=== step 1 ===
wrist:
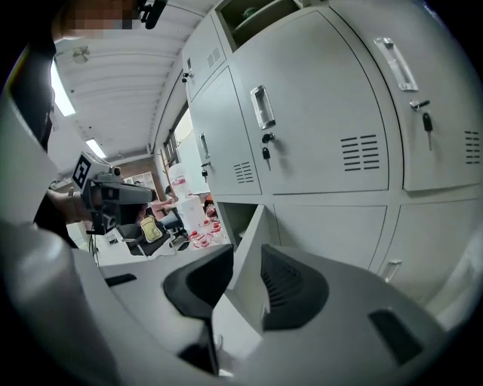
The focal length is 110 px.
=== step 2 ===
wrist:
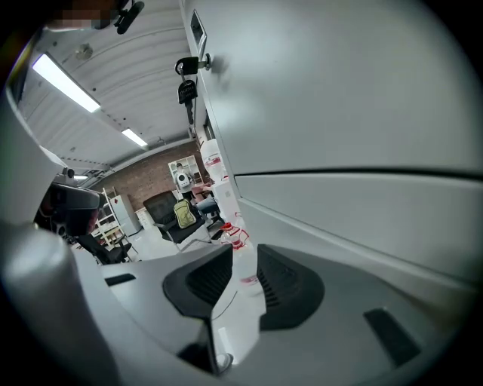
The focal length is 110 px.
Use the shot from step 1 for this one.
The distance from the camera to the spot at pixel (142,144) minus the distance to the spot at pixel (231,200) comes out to 114.0 in.
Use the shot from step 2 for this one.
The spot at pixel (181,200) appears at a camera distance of 59.8 in.
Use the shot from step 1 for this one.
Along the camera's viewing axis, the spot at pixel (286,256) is 3.1 in out.
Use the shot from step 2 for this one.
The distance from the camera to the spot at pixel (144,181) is 136.8 in.
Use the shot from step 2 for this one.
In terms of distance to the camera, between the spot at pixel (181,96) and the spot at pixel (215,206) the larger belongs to the spot at pixel (215,206).
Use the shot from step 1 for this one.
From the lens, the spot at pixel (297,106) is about 7.3 in away.
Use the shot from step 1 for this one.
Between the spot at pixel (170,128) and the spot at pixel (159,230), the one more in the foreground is the spot at pixel (159,230).
